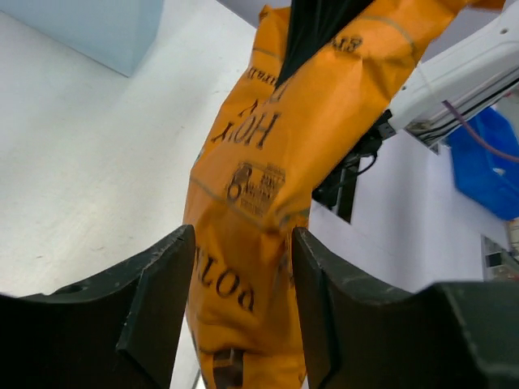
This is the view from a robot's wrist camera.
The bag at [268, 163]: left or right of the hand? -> The answer is right.
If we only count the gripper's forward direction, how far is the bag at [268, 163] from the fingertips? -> Looks like 0.5 in.
